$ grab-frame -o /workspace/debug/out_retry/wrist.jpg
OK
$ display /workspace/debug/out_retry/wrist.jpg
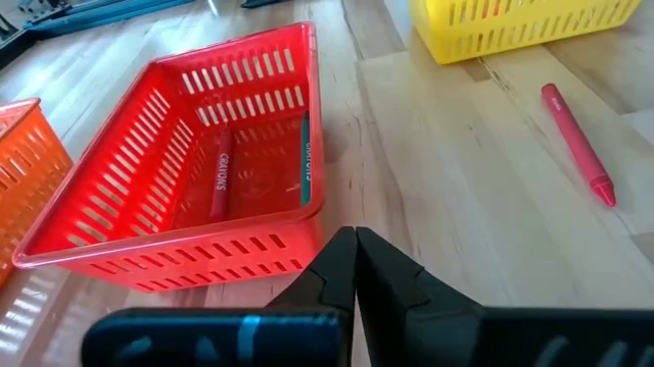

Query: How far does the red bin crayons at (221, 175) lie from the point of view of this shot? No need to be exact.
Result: ~8 in
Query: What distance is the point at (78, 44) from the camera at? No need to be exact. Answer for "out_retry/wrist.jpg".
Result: ~19 in
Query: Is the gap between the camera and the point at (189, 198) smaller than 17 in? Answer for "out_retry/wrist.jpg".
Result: yes
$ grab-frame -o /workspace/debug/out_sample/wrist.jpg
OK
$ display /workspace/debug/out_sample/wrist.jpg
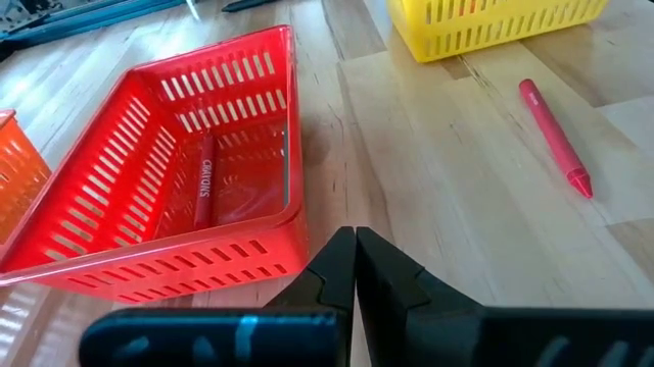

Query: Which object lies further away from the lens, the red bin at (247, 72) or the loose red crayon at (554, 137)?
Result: the red bin
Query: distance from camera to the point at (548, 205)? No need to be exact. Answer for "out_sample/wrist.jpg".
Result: ~6 in
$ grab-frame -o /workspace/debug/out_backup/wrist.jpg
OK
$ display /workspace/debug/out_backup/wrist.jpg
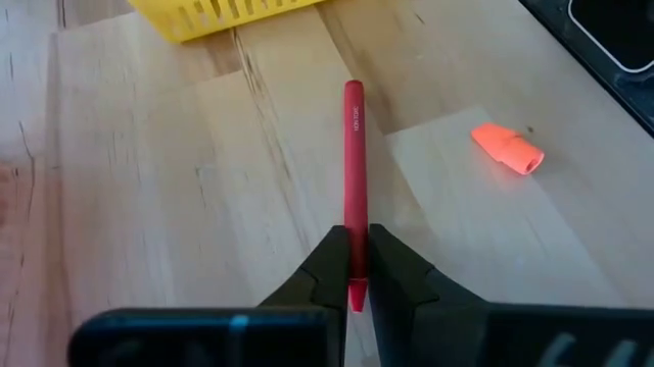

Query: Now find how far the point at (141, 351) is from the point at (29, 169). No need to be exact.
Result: ~5 in
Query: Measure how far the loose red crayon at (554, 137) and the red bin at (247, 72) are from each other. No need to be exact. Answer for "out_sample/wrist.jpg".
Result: ~7 in
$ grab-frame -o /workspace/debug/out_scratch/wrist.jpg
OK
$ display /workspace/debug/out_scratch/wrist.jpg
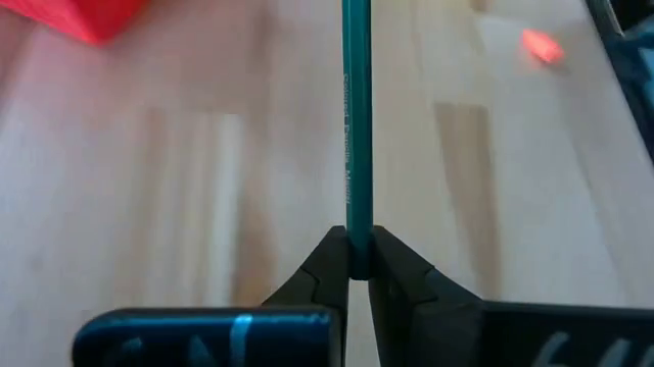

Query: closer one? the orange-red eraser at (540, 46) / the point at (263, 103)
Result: the point at (263, 103)
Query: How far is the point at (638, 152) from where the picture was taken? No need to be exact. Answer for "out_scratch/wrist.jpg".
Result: ~7 in
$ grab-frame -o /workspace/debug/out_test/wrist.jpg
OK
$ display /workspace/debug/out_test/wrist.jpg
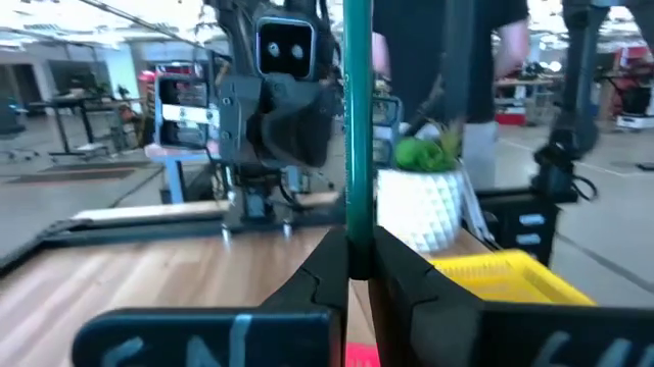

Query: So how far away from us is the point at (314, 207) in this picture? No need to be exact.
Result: ~25 in
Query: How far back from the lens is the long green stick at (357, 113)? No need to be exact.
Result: ~4 in
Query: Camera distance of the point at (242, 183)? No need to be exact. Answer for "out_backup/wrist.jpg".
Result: ~4 in
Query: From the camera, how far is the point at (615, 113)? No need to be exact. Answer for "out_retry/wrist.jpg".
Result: ~7 in
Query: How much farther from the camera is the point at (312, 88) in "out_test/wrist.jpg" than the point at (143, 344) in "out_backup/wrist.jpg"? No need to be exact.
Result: 8 in
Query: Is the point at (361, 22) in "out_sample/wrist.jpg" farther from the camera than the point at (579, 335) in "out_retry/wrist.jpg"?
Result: yes
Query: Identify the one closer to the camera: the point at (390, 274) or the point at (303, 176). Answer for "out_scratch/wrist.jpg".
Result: the point at (390, 274)
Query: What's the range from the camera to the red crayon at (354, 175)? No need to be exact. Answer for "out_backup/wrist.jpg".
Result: ~4 in
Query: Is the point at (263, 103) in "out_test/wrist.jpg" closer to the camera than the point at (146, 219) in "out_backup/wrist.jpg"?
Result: no
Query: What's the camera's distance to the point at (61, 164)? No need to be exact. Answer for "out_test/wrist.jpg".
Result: ~174 in
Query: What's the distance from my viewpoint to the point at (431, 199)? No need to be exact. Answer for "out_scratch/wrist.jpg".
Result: ~6 in
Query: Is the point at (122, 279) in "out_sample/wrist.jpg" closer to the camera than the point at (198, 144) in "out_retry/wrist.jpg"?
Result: yes
